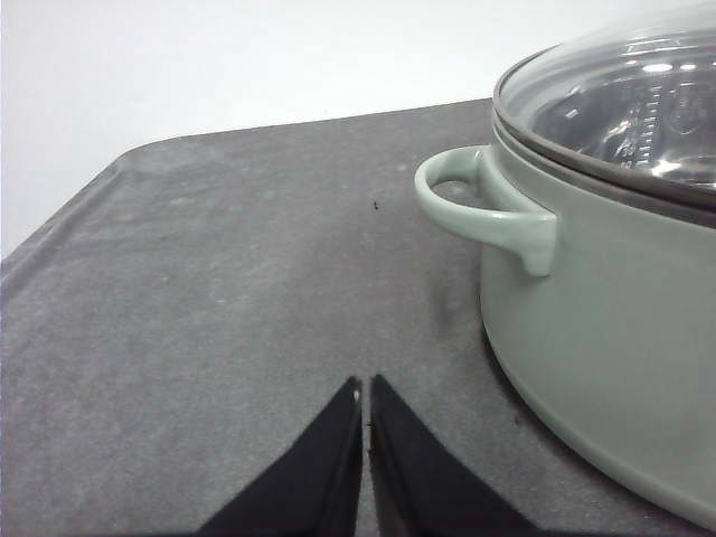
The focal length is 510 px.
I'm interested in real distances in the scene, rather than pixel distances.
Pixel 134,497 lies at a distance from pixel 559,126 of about 28.4 centimeters.
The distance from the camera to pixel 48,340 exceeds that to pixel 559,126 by 9.9 centimeters.
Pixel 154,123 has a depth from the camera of 74.4 centimeters.
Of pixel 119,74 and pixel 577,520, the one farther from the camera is pixel 119,74.
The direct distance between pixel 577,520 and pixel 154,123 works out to 73.8 centimeters.
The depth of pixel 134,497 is 24.8 centimeters.
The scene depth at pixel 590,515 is 21.0 centimeters.
